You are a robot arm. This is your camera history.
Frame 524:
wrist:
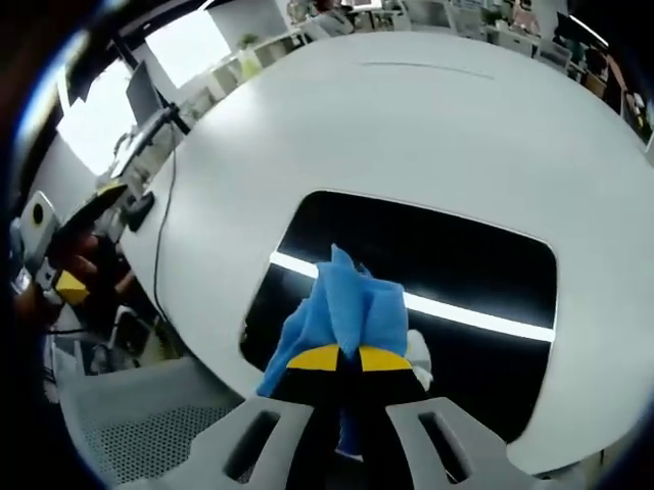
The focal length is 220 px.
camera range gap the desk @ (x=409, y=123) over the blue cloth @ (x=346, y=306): 95 millimeters
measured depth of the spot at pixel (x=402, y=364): 83 millimeters
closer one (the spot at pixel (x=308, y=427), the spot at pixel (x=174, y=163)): the spot at pixel (x=308, y=427)
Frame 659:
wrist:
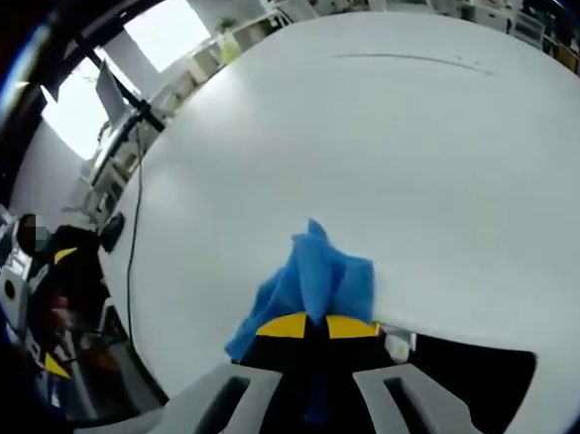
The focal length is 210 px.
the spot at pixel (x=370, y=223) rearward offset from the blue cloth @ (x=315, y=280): 35 millimeters
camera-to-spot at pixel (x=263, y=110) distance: 282 millimeters
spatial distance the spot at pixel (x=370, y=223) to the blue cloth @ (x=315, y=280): 65 millimeters
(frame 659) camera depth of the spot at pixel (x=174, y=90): 2731 millimeters
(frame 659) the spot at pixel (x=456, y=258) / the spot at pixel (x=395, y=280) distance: 48 millimeters
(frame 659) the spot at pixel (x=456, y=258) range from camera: 107 millimeters
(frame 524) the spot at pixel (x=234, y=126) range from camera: 340 millimeters
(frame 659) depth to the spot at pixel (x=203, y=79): 2946 millimeters
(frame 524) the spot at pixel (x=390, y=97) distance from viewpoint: 248 millimeters
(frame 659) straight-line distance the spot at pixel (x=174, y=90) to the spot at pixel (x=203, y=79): 561 millimeters
